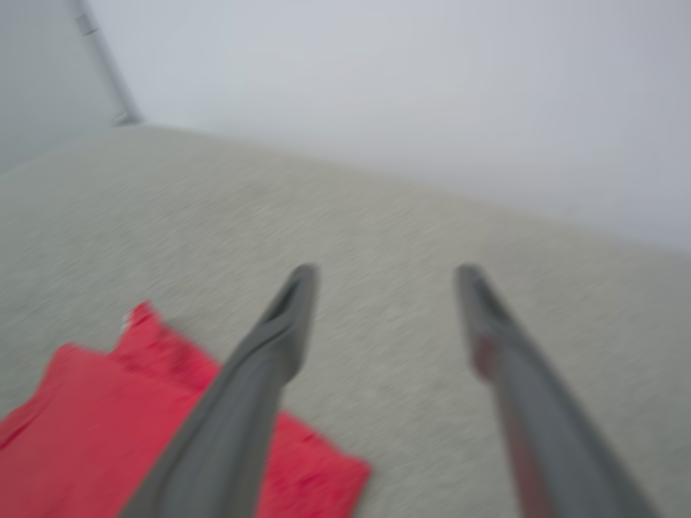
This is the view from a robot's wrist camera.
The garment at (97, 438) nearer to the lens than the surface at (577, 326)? yep
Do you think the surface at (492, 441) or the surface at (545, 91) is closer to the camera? the surface at (492, 441)
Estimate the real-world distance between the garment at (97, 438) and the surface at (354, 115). 56.1 cm
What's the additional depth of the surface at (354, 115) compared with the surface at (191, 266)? 28.3 cm
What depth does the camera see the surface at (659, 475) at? 18.5 cm
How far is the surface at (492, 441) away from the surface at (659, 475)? 10.1 cm
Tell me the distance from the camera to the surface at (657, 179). 43.2 cm
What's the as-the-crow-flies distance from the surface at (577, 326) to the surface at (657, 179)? 33.9 cm
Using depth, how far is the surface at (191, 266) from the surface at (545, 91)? 48.1 cm
